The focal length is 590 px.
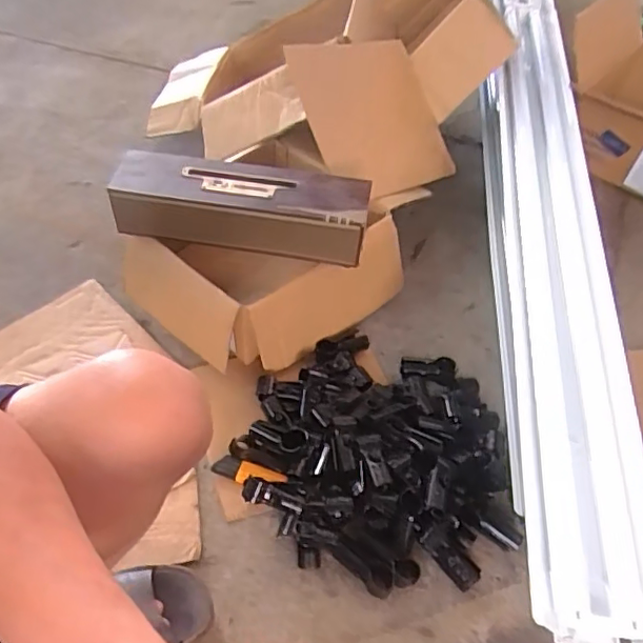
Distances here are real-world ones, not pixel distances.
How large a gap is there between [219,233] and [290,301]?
0.153m

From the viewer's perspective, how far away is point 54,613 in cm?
28.2

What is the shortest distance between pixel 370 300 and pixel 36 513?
2.446ft

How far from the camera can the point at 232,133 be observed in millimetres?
1183

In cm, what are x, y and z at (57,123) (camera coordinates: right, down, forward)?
(-67.0, -49.6, 146.1)

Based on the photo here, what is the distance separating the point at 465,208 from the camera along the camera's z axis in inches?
47.97

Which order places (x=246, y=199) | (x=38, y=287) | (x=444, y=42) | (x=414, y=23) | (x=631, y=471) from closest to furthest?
(x=631, y=471) < (x=246, y=199) < (x=38, y=287) < (x=444, y=42) < (x=414, y=23)

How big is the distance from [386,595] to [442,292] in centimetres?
54.3

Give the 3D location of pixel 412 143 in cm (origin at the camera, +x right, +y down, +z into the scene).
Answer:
(16.3, -33.0, 115.8)

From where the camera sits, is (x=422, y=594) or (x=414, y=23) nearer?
(x=422, y=594)

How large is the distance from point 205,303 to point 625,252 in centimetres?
82.7

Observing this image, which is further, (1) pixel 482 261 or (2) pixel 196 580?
(1) pixel 482 261

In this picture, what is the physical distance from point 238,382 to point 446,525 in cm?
36.0

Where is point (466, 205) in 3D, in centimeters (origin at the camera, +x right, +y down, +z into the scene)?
(27.9, -22.5, 122.2)

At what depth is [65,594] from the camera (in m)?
0.287

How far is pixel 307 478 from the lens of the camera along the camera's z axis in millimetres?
787

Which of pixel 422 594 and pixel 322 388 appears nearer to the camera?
pixel 422 594

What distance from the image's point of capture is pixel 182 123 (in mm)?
1305

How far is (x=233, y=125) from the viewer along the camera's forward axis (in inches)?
46.59

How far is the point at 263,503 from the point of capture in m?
0.779

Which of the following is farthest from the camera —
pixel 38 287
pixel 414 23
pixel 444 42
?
pixel 414 23

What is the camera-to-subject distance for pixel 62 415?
1.322 feet

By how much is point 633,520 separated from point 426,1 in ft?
3.902
